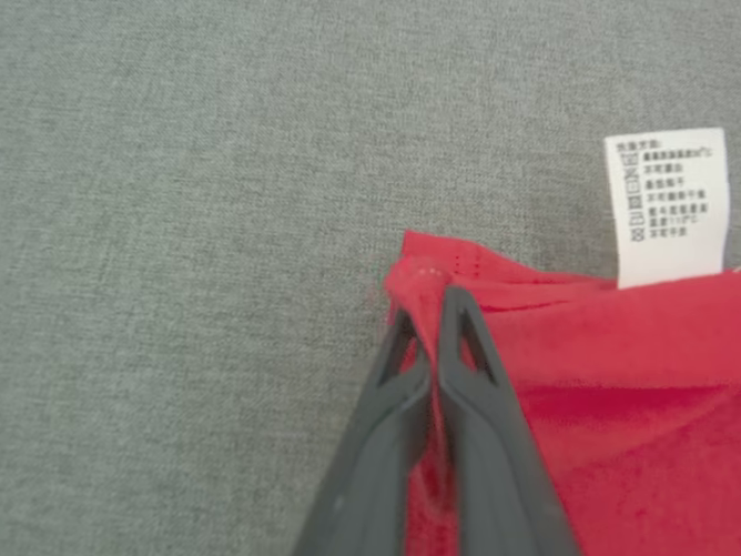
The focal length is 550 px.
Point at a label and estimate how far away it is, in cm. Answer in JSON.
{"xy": [669, 204], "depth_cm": 11.2}
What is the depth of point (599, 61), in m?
0.179
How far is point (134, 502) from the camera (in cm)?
11.5
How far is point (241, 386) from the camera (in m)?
0.125
